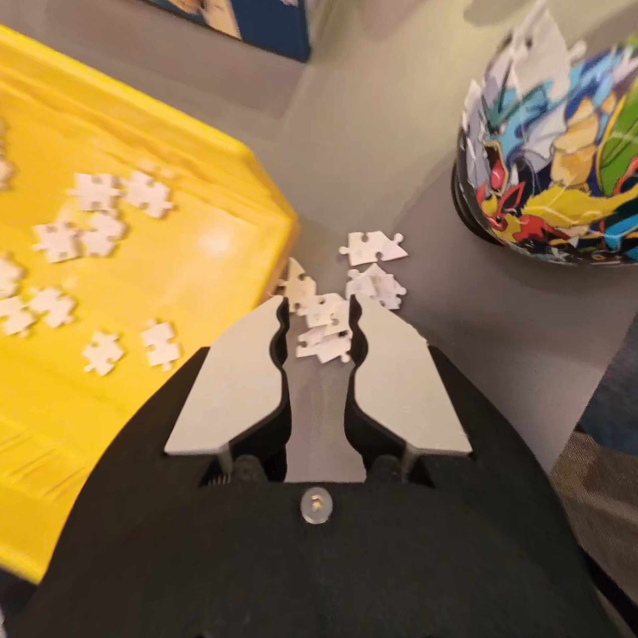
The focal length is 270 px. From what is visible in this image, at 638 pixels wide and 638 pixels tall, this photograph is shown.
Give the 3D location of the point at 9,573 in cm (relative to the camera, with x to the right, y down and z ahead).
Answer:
(-30.1, 24.7, 26.0)

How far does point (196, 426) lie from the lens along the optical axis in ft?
0.219

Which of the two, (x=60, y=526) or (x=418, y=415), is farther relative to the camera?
(x=60, y=526)

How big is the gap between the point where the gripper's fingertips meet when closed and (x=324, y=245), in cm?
7.3

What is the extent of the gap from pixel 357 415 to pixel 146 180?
22.9cm

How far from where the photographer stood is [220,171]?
0.127 m

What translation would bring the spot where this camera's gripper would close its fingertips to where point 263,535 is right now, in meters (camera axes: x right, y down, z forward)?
(-0.010, 0.047, -0.098)

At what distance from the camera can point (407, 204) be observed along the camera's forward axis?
0.194 metres

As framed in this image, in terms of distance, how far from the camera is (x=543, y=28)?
91 millimetres

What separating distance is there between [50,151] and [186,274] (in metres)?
0.138

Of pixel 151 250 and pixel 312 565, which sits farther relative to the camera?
pixel 151 250

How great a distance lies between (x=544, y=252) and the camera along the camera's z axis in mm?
128

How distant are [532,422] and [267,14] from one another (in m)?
0.327

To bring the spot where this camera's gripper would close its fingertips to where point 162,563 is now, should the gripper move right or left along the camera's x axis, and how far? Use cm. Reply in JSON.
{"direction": "left", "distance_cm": 2.5}

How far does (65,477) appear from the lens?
15.7cm

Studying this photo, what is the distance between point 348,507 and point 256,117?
0.237 metres

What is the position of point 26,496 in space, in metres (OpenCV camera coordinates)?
(-0.156, 0.095, 0.143)

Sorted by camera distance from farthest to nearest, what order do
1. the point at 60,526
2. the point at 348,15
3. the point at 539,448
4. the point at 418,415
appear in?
the point at 539,448
the point at 348,15
the point at 60,526
the point at 418,415

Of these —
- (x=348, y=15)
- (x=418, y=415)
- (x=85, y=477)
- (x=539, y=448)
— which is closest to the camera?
(x=418, y=415)

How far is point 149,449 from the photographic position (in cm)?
6.2

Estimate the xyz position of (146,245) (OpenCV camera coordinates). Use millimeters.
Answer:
(-133, -57, 207)

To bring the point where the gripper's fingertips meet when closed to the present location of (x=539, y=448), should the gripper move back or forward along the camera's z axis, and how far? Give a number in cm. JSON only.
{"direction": "forward", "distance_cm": 6.1}

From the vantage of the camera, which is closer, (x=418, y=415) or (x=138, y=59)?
(x=418, y=415)

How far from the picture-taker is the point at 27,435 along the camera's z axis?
170mm

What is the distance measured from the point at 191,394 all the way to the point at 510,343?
0.711ft

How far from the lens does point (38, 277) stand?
214 millimetres

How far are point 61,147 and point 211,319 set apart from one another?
0.560 ft
